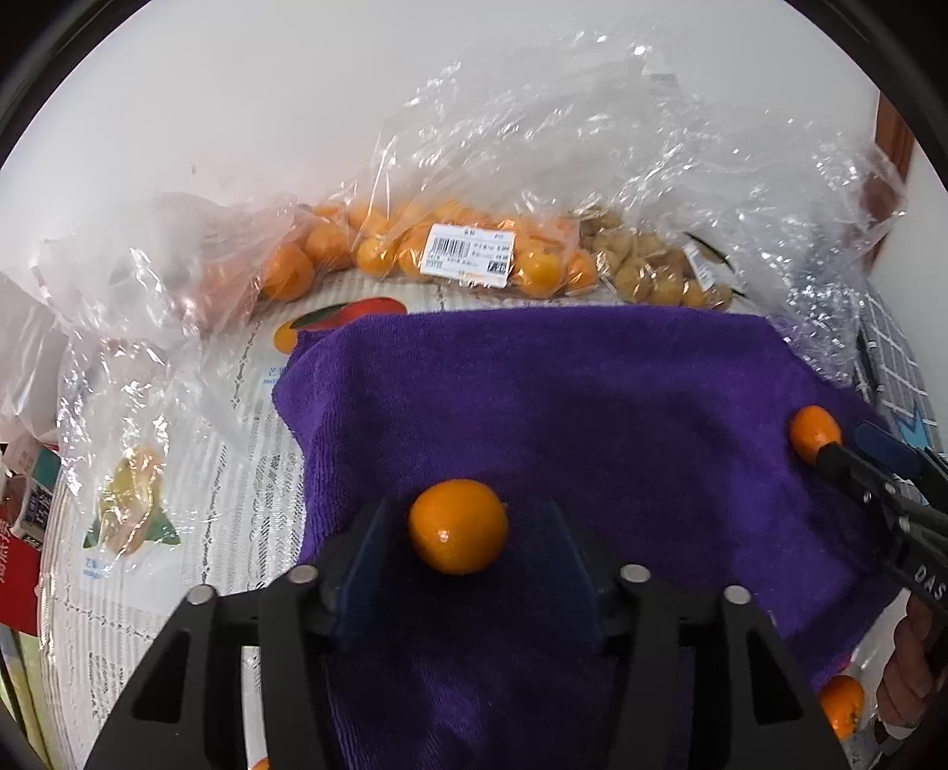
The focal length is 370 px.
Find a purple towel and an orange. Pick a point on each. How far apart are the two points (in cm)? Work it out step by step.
Purple towel: at (646, 418), depth ≈ 17.1 cm
Orange: at (459, 528), depth ≈ 11.1 cm
Offset in the image plane ≈ 10.0 cm
Depth offset = 17.1 − 11.1 = 6.0 cm
Distance = √(offset in the image plane² + depth offset²) = √(10.0² + 6.0²) = 11.7 cm
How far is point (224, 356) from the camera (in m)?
0.175
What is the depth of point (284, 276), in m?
0.207
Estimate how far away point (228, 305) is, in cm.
16.9
